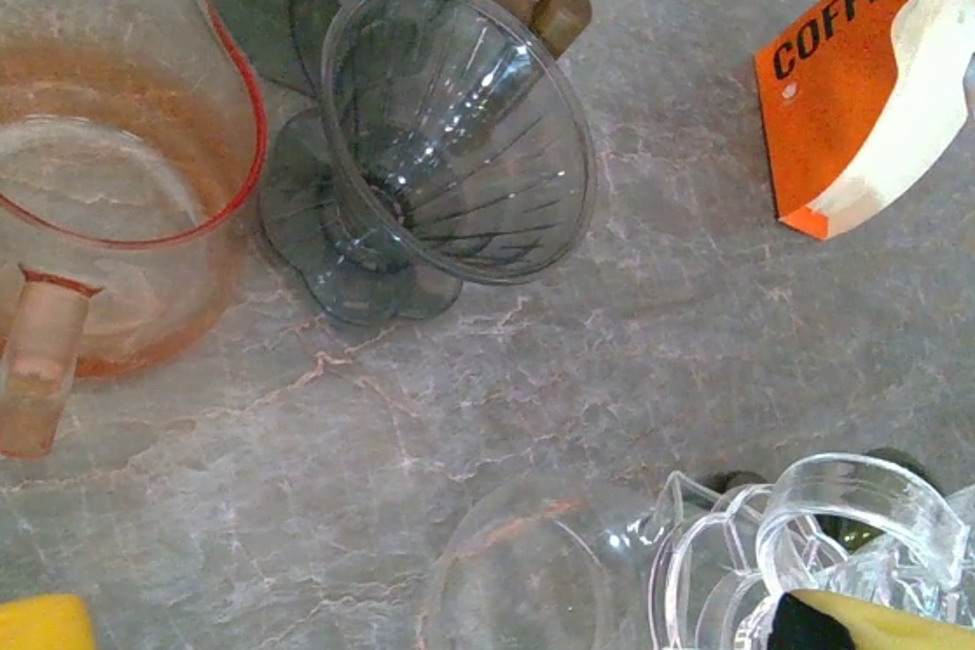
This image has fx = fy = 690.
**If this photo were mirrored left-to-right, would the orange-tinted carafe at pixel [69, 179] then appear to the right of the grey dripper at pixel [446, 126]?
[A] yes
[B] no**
A

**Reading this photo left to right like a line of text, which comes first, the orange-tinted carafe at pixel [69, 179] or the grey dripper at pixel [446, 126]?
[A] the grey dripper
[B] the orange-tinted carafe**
B

